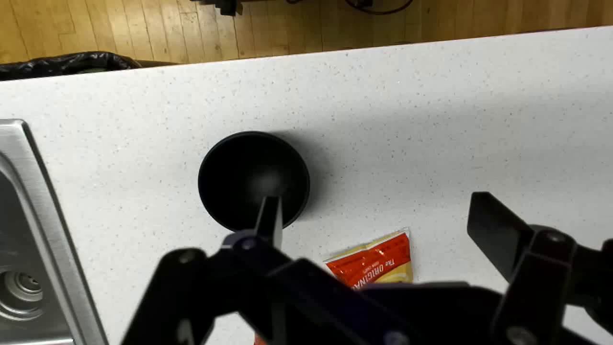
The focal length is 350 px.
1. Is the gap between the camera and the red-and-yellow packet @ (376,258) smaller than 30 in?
yes
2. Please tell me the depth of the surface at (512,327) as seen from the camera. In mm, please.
About 71 mm from the camera.
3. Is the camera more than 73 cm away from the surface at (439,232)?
no
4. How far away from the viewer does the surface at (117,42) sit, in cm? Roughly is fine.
It's roughly 144 cm from the lens.
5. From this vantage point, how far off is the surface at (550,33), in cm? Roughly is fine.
Depth: 41 cm.
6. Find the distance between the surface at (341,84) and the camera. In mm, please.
About 413 mm.
